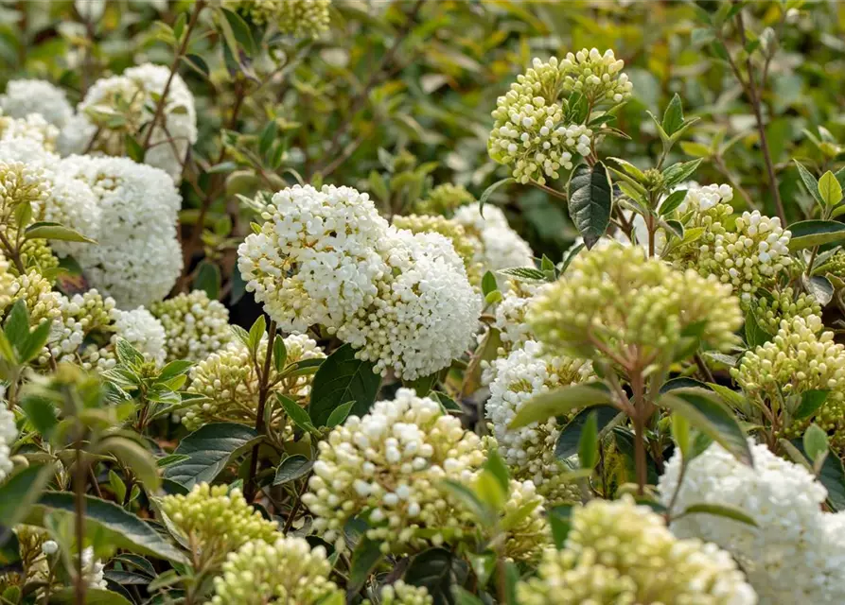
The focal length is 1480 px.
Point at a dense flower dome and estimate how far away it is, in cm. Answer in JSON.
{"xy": [536, 435], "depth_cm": 67.3}
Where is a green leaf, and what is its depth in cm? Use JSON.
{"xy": [108, 524], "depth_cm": 58.7}
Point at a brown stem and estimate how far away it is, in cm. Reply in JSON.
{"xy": [761, 124], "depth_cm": 91.8}
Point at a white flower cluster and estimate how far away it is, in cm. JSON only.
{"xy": [360, 280], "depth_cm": 67.1}
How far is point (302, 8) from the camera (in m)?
0.877
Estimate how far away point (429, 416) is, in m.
0.598
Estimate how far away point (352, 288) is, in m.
0.668
